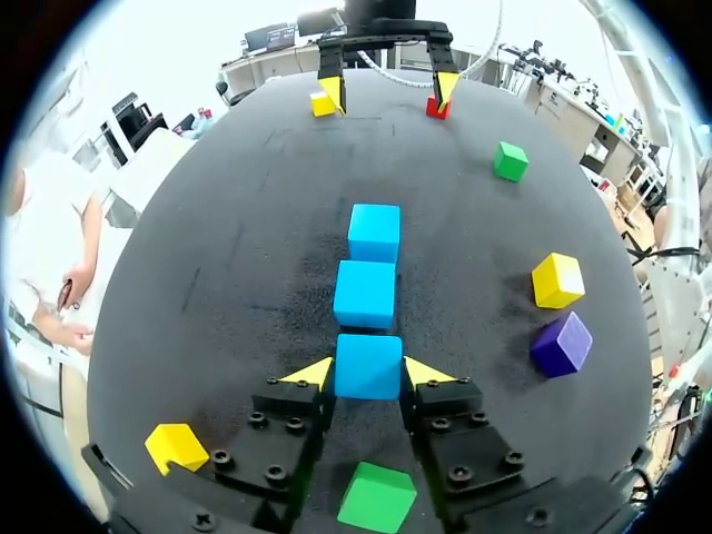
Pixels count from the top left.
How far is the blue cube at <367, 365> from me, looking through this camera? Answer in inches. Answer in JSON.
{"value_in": 3.9}
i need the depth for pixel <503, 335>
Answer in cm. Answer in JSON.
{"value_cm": 13.4}
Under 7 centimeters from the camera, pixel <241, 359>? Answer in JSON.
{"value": false}
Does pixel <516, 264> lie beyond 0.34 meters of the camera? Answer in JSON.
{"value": false}
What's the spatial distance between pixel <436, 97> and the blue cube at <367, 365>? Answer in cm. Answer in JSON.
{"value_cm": 21.9}
